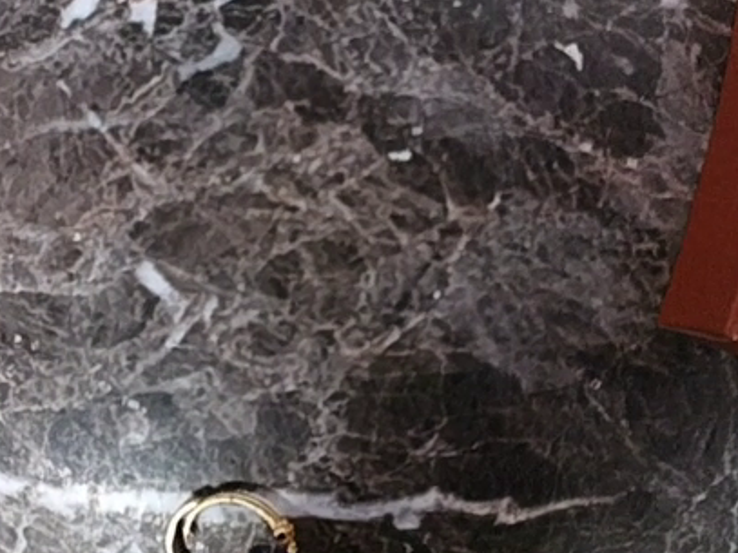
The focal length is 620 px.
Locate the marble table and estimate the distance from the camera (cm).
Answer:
(318, 184), 10.0 cm

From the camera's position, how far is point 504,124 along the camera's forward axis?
99mm

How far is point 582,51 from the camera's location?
0.325 feet

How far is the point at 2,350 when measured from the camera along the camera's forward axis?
10.1 centimetres

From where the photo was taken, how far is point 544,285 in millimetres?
100

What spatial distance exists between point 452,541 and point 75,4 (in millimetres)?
119

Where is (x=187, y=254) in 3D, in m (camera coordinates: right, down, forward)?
(-0.030, -0.004, 0.100)

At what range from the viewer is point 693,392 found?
100 millimetres

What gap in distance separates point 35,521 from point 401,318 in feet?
0.264

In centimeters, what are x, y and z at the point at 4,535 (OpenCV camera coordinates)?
(-7.2, 5.3, 10.2)

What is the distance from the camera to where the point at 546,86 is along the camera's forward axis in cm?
9.9

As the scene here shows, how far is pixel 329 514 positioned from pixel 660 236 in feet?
0.243

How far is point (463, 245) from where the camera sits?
100mm

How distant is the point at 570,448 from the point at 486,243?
38mm

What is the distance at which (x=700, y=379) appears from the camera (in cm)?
10.0
